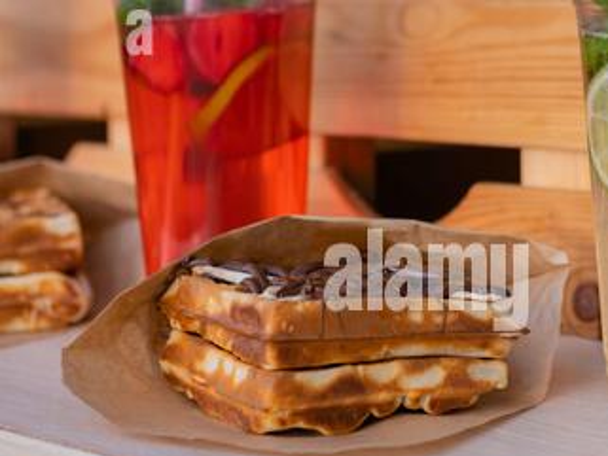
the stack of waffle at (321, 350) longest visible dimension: 12.3cm.
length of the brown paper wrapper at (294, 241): 19.1cm.
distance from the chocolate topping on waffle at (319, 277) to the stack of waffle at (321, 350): 4.2cm.
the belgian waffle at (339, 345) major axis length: 12.3cm.
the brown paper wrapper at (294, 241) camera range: 96.3cm.
